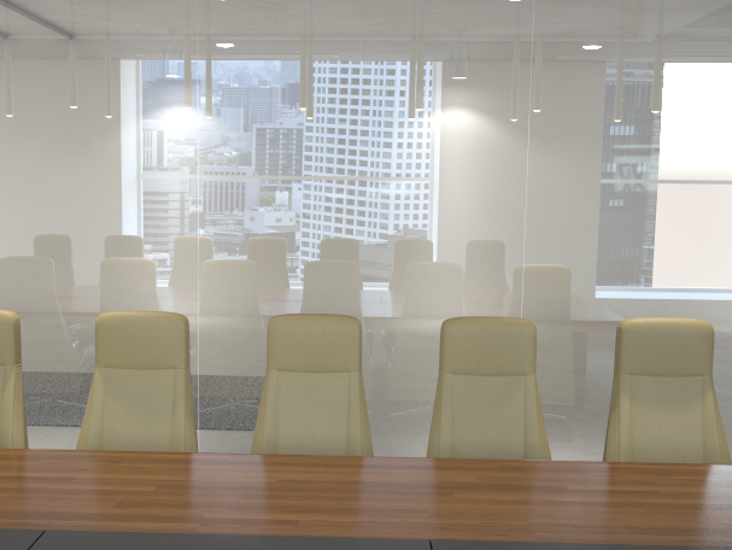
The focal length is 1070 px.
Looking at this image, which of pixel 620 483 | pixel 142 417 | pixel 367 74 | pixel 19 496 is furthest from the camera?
pixel 367 74

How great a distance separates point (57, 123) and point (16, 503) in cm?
346

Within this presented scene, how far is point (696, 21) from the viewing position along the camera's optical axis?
21.3 ft

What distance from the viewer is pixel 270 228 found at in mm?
6581

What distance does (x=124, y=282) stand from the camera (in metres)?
6.60

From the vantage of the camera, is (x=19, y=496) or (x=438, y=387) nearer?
(x=19, y=496)

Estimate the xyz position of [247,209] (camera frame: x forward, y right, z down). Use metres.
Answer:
(6.57, -0.73, -0.40)

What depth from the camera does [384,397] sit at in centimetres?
668

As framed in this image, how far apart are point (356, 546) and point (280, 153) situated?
369cm

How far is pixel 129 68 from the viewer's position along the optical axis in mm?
6492

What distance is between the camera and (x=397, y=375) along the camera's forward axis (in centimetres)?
667

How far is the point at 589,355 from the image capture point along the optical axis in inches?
262

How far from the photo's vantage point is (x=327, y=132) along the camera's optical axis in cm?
654

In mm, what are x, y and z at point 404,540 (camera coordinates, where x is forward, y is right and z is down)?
(3313, 121, 831)

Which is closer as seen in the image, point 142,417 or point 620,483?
point 620,483

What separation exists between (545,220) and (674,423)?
6.53 ft

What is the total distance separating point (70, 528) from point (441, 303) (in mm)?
3637

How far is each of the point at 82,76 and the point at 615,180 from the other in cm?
329

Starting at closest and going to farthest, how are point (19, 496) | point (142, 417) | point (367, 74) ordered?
point (19, 496), point (142, 417), point (367, 74)

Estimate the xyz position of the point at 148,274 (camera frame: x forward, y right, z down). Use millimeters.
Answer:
(6597, -1350, -4)

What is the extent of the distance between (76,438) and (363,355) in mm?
1905

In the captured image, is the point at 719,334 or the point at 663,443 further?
the point at 719,334

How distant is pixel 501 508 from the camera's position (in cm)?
368
